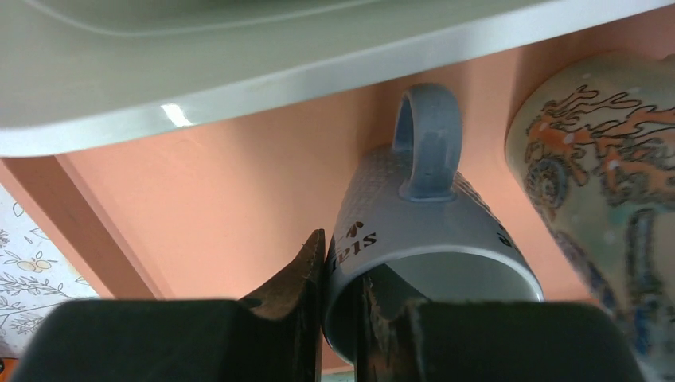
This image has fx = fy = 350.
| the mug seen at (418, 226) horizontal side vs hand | right |
